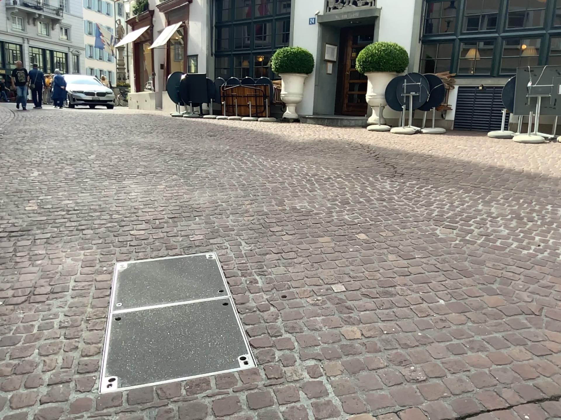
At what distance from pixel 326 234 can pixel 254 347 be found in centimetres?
156

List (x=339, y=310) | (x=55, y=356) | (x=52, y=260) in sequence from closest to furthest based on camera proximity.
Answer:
(x=55, y=356), (x=339, y=310), (x=52, y=260)

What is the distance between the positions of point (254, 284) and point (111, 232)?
142 centimetres

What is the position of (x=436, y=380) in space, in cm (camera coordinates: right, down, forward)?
(67, 72, 195)

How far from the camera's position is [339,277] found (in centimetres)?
286

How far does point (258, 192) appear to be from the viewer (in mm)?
4672

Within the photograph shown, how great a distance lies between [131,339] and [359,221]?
221cm

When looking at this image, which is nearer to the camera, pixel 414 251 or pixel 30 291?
pixel 30 291

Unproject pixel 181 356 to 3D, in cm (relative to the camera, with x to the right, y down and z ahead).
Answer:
(-43, 66, 211)

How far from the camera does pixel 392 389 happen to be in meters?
1.90

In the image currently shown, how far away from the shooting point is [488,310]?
98.0 inches

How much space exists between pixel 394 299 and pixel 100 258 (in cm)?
191

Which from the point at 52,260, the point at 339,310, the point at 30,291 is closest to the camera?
the point at 339,310

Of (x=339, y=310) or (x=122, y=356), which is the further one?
(x=339, y=310)

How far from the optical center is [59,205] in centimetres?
420

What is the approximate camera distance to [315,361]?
207cm

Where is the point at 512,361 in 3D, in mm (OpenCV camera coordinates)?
(1057, 673, 2076)

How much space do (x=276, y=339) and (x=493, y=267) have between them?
1623 millimetres

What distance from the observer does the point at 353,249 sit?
3.29m

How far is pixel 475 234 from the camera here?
3561 mm

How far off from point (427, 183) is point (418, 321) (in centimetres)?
287

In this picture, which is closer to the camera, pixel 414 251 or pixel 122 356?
pixel 122 356

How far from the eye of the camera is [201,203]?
4309 millimetres
